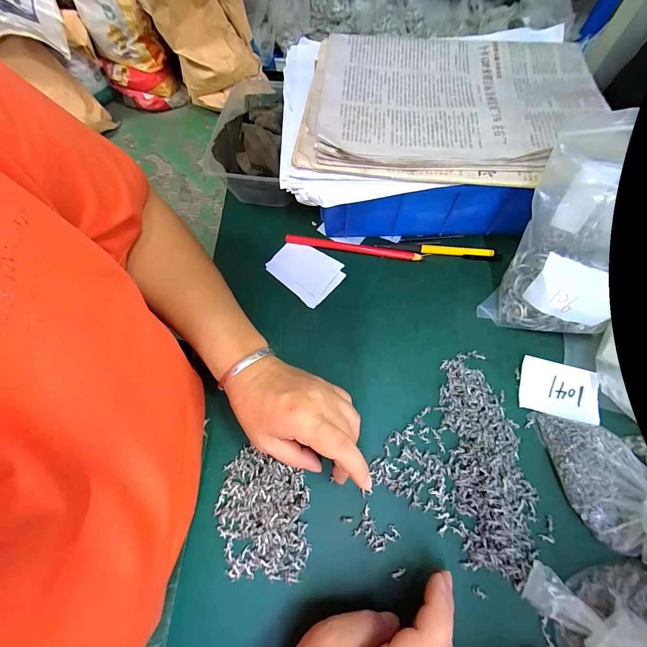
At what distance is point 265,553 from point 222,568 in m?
0.036

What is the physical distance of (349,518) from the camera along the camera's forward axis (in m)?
0.256

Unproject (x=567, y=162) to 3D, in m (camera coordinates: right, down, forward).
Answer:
(0.178, -0.117, 0.221)

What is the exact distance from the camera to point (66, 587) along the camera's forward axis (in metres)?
0.141

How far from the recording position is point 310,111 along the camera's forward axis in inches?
11.52

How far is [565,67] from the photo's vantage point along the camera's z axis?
31.0cm

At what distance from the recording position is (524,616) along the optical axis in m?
0.231

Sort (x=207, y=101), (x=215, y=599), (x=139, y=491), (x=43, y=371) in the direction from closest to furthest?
1. (x=43, y=371)
2. (x=139, y=491)
3. (x=215, y=599)
4. (x=207, y=101)

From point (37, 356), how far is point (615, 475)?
15.32 inches

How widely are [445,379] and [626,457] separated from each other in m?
0.147

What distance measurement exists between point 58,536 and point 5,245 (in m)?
0.134

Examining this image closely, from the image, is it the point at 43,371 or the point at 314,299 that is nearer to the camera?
the point at 43,371

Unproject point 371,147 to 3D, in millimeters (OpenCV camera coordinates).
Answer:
(44, -159, 276)

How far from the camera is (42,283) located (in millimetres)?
141

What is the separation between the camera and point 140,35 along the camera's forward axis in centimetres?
143.9

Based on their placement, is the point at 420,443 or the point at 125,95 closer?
the point at 420,443

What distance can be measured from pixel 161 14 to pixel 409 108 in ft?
5.334

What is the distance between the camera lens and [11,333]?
128mm

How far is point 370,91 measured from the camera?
30.3 centimetres

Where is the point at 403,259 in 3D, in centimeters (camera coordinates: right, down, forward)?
(9.1, -7.3, 34.7)

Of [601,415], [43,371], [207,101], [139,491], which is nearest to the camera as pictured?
[43,371]

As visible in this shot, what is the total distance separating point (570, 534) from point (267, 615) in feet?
0.830

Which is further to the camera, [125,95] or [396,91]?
[125,95]
